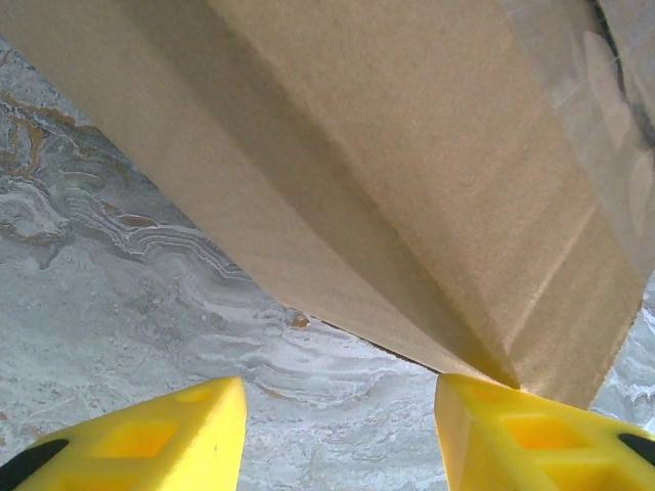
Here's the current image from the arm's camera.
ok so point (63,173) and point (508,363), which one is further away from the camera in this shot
Point (63,173) is farther.

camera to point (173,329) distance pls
19.8 cm.

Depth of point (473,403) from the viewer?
I'd estimate 7.3 cm.

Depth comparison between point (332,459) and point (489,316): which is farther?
Point (332,459) is more distant.

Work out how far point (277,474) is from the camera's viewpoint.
Maybe 22.4 cm.

